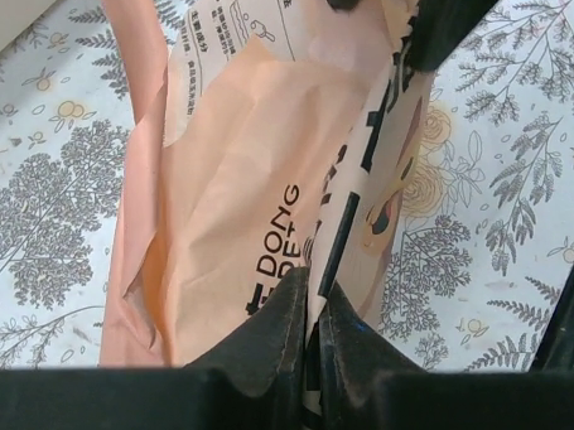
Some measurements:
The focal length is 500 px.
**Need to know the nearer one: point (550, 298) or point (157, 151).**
point (157, 151)

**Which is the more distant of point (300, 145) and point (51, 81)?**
point (51, 81)

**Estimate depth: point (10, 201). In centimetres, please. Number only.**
31.3

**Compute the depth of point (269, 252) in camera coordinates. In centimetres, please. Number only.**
15.2

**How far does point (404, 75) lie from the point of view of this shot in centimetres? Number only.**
13.5

